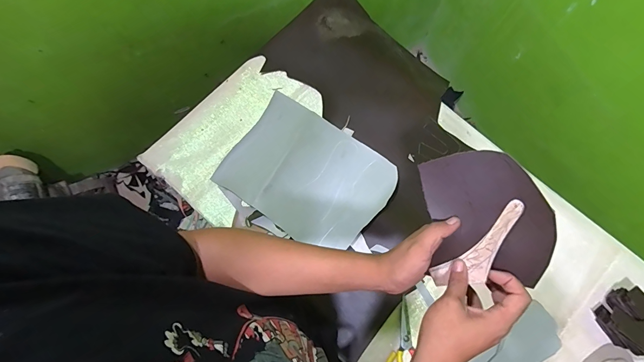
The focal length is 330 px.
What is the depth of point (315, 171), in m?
0.75
